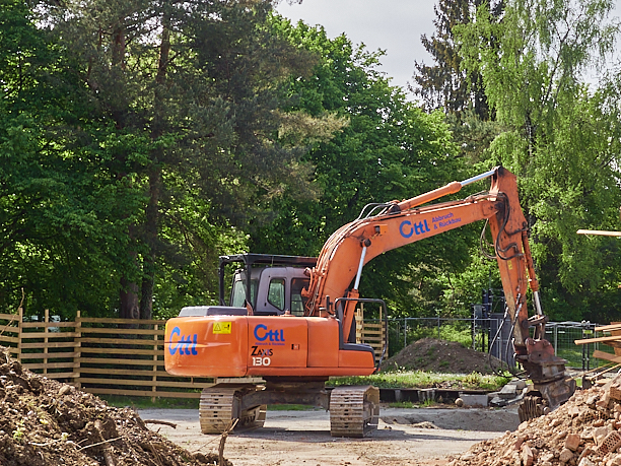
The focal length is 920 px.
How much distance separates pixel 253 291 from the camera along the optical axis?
1499cm

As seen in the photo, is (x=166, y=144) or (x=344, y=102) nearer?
(x=166, y=144)

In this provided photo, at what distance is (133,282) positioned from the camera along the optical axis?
76.8 ft

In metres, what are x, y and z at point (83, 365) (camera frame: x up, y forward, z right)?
(-3.13, 22.44, -5.31)

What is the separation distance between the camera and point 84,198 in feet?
72.9

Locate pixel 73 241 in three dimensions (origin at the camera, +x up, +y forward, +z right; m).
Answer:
(-0.20, 23.32, -5.76)

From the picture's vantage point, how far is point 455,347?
84.9 ft

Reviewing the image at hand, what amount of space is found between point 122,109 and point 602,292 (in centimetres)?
2545

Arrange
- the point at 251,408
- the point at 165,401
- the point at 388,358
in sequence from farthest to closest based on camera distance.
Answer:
the point at 388,358, the point at 165,401, the point at 251,408

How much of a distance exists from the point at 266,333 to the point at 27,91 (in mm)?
12857

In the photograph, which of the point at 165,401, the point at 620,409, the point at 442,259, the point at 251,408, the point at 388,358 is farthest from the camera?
the point at 442,259

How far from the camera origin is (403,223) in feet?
47.1

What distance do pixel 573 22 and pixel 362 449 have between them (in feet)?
77.7

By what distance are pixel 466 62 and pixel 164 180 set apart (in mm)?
13577

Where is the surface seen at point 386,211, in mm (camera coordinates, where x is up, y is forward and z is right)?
(336, 14538, 1195)

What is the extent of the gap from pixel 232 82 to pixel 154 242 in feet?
14.4

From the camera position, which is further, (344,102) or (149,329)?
(344,102)

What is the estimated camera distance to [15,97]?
2321cm

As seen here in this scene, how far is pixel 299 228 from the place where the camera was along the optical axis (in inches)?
1205

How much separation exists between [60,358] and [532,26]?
64.2ft

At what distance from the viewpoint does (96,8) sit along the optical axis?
21.2 meters

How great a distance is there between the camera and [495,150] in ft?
109

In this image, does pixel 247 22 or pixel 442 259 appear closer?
pixel 247 22
